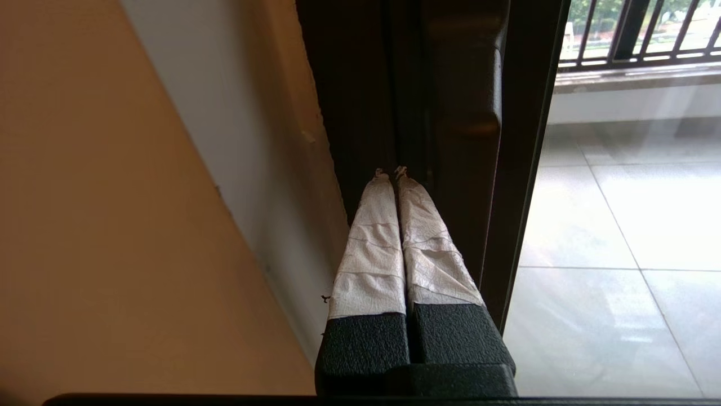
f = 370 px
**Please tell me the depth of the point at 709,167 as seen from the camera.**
5 feet.

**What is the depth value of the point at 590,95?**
5 feet.

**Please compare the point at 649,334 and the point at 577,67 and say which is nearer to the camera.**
The point at 649,334.

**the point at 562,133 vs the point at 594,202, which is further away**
The point at 562,133.

